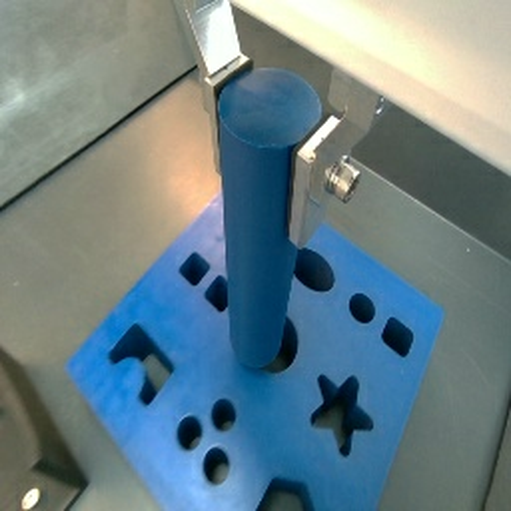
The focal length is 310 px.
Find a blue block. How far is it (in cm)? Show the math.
Pixel: (360, 350)
Edge pixels: (106, 317), (403, 424)
Size in the image = sqrt((403 - 106)^2 + (424 - 317)^2) = 316 px
Actual size: about 24.7 cm
Depth = focal length * actual size / size in the image = 310 * 24.7 / 316 = 24.2 cm
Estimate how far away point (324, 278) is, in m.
0.31
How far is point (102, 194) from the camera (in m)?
0.41
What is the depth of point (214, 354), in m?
0.25
